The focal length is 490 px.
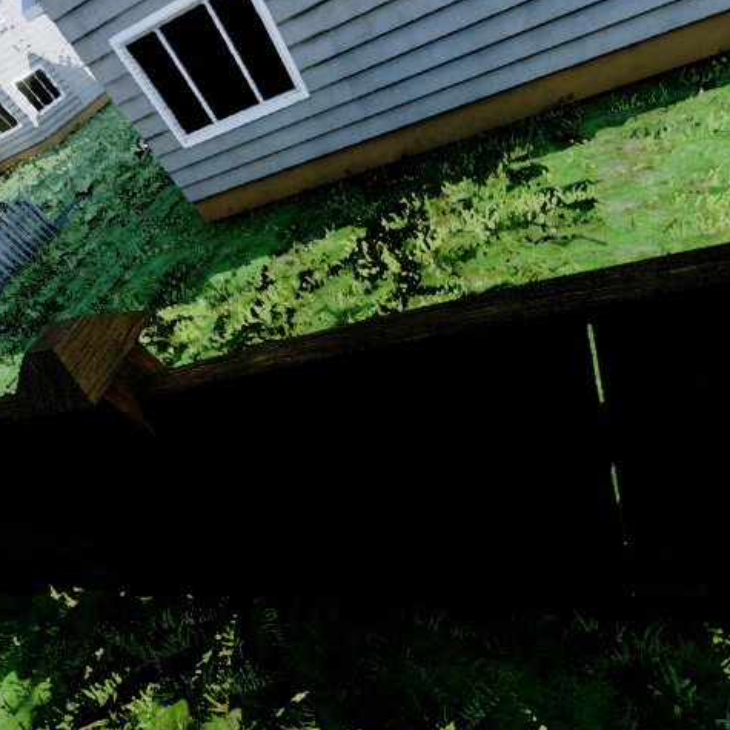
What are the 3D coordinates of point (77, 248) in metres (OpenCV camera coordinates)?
(-5.73, -2.37, 9.89)

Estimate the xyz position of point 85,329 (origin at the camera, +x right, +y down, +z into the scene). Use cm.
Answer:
(-74, -10, 132)

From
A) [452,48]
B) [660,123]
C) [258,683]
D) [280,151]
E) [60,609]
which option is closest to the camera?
[258,683]

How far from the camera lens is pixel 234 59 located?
5704 millimetres

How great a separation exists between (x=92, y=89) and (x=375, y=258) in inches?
979

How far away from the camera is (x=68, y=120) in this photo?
70.6 ft

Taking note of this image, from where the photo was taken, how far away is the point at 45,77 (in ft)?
68.4

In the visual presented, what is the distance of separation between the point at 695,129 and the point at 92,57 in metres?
6.68

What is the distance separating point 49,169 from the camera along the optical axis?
57.9 ft

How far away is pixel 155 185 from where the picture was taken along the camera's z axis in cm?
1041

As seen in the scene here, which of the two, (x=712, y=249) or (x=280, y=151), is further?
(x=280, y=151)

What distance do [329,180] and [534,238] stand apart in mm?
3430

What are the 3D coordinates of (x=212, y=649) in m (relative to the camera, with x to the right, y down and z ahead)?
(-0.91, 1.70, 3.04)

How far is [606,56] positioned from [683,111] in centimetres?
107

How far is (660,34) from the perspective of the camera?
4.77 m

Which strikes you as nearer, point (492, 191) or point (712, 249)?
point (712, 249)

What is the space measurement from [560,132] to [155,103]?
495cm

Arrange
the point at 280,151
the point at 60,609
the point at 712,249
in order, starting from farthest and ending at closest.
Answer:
the point at 280,151
the point at 60,609
the point at 712,249

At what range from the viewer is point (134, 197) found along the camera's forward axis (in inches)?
424

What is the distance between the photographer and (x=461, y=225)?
483 cm

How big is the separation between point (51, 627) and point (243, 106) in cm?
576

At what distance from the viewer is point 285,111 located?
603cm

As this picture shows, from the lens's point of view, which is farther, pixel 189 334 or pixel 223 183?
pixel 223 183
